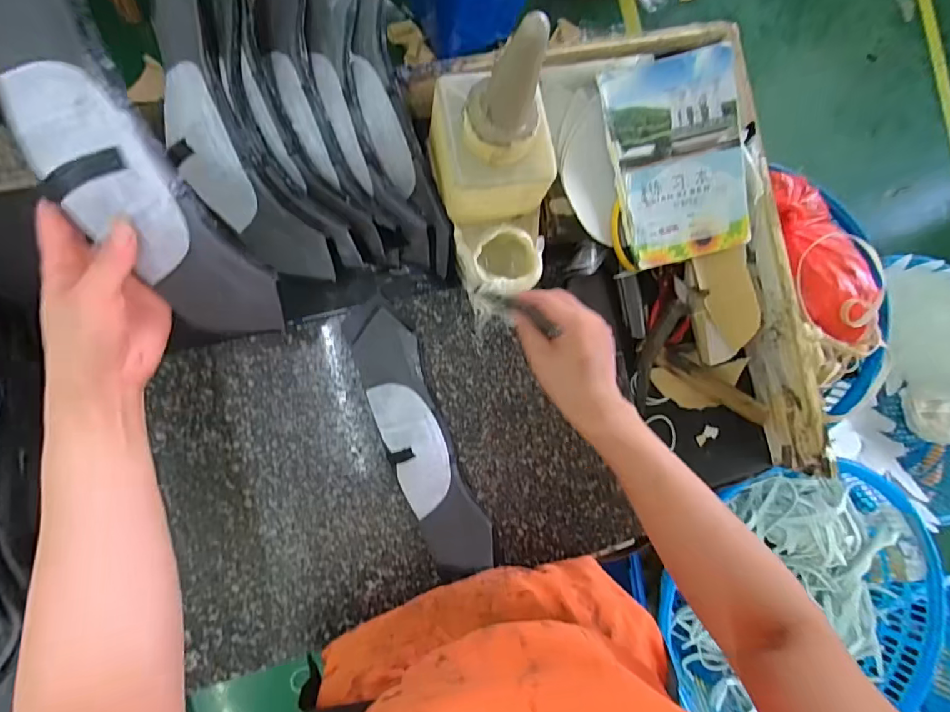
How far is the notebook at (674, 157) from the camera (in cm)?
54.9
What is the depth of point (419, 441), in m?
0.531
